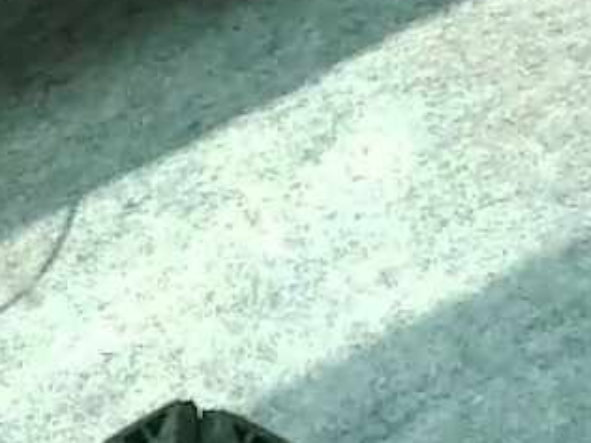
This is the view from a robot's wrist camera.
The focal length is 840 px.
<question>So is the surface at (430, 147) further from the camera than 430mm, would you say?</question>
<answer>nope</answer>
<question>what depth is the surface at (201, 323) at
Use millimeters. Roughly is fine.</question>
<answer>231mm</answer>
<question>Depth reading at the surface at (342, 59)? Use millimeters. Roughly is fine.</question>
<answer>294mm</answer>
